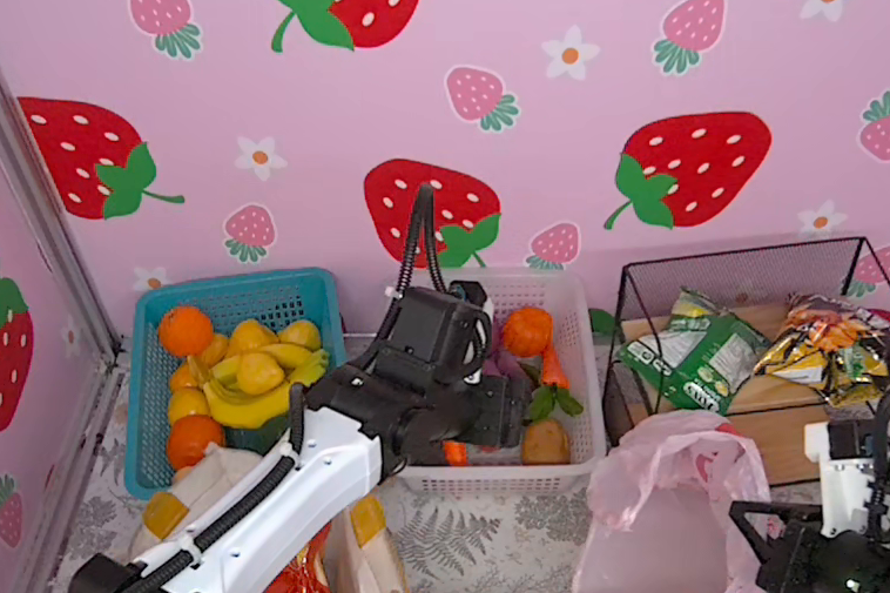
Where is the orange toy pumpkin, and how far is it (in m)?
(528, 331), 1.170 m
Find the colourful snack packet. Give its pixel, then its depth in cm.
(848, 352), 92.4 cm
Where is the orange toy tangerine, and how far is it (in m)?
(187, 331), 1.149 m
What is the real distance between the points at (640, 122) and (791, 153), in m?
0.198
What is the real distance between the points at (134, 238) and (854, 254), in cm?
91.2
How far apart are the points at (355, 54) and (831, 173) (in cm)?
60.9
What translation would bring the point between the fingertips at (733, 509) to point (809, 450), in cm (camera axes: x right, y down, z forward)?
3.7, -5.5, -7.8
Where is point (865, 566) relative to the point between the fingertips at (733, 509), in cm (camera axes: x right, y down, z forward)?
6.1, 3.0, -12.5
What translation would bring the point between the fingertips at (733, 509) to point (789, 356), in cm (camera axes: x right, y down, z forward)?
10.4, -14.8, 14.4
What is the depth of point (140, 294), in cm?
120.0
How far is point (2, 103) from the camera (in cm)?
96.5
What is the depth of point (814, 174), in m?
1.084
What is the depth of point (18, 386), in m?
1.057
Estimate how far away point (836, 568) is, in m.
0.656
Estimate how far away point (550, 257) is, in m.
1.181
